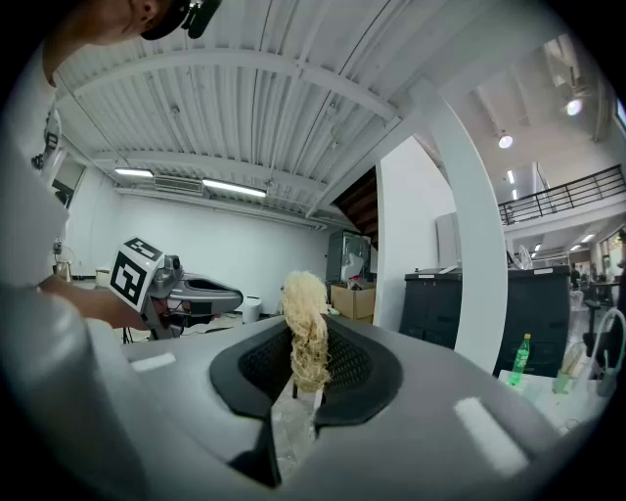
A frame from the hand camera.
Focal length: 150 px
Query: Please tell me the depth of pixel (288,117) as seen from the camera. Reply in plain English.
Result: Looks like 142 cm.
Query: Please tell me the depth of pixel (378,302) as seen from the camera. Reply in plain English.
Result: Looks like 133 cm.
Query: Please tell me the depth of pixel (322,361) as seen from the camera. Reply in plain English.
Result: Looks like 9 cm.
